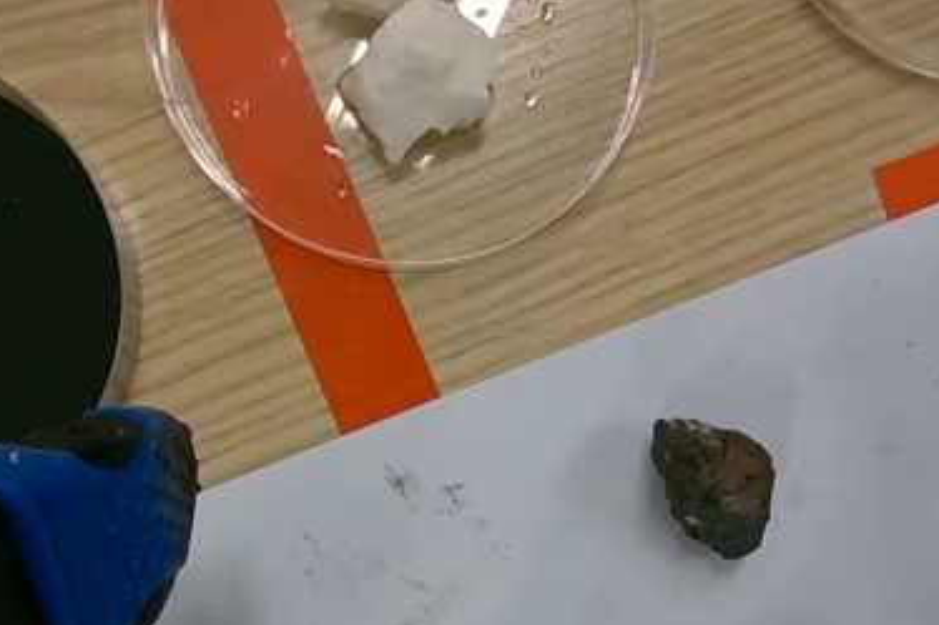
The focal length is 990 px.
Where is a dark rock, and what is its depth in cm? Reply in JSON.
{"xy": [714, 470], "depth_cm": 16.8}
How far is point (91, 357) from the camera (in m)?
0.175
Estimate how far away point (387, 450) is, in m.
0.183
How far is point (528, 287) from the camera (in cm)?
18.6
